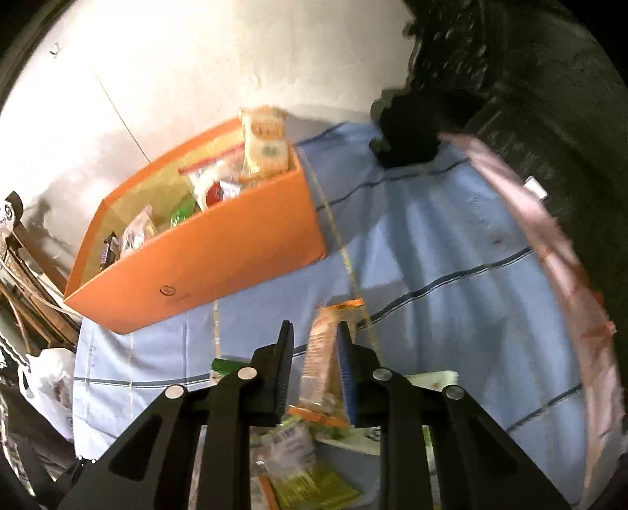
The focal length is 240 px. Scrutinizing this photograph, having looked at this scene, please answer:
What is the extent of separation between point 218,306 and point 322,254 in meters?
0.138

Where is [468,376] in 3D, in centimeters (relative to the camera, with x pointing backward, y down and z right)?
(-17.3, 10.1, 14.2)

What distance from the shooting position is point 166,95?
24.5 cm

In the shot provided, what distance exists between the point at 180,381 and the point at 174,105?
0.393 metres

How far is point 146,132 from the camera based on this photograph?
0.282 meters

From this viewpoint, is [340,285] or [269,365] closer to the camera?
[269,365]

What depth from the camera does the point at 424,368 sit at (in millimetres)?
189

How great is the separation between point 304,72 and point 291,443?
44.1 centimetres

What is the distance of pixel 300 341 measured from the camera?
23.1 centimetres

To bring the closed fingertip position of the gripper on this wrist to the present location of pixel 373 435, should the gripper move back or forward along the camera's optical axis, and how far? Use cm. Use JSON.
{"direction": "forward", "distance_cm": 2.3}

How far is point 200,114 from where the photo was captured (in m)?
0.290

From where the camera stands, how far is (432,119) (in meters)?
0.269

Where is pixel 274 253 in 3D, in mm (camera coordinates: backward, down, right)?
(-241, -14, -41)

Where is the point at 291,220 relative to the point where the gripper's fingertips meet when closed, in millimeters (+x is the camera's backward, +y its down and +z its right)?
(-83, -78, -23)

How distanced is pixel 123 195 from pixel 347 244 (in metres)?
0.379

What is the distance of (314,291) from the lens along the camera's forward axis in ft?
0.843

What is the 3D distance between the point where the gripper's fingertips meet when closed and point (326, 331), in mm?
67

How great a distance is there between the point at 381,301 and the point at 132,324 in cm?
32.5

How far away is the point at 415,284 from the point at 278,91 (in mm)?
329

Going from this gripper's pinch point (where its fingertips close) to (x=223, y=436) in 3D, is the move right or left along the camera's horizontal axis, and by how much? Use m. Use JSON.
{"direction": "left", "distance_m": 0.025}

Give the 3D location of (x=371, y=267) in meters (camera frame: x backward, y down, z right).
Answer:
(-0.256, 0.000, 0.061)

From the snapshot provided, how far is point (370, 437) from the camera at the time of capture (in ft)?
0.498

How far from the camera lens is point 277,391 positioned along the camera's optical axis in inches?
2.88

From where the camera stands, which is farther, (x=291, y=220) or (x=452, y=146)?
(x=452, y=146)

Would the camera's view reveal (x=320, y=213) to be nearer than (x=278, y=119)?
No

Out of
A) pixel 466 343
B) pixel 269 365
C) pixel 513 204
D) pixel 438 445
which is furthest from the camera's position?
pixel 513 204

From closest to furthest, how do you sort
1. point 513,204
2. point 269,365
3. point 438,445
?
1. point 438,445
2. point 269,365
3. point 513,204
